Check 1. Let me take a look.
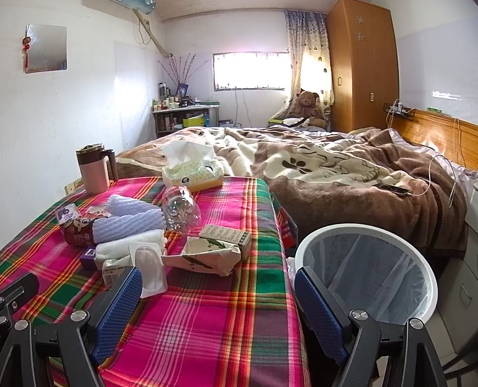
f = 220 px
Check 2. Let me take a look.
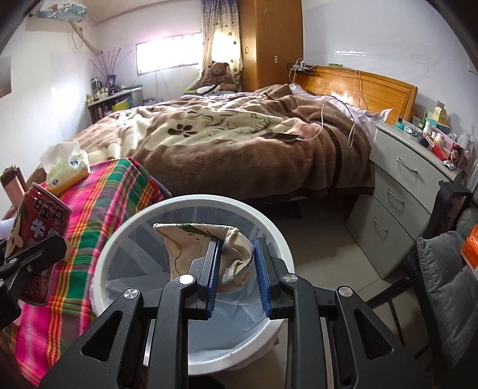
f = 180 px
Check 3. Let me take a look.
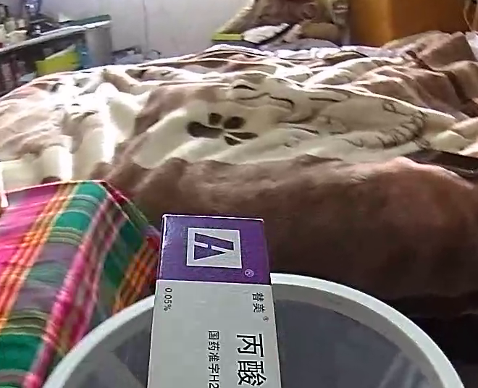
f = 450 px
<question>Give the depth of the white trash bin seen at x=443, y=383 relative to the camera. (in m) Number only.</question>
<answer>0.21</answer>
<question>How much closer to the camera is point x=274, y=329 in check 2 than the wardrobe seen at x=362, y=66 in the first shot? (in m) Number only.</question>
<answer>1.49</answer>
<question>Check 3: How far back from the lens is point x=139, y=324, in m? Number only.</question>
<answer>0.28</answer>
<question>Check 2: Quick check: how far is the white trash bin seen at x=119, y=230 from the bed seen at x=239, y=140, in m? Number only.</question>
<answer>0.52</answer>
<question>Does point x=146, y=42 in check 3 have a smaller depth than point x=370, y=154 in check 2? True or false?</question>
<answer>False</answer>
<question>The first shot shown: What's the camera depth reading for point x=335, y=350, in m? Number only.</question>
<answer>0.06</answer>
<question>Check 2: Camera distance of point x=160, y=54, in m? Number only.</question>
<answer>1.81</answer>
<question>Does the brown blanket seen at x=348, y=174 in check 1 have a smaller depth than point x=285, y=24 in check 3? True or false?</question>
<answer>True</answer>
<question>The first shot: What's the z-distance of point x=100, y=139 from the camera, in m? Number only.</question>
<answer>1.59</answer>
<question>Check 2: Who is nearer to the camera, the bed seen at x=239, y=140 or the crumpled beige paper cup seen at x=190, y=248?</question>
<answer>crumpled beige paper cup</answer>
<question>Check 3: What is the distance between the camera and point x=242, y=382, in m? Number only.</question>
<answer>0.10</answer>
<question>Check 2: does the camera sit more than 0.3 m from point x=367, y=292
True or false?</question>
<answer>True</answer>
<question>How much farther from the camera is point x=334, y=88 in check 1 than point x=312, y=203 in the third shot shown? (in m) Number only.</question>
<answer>1.71</answer>
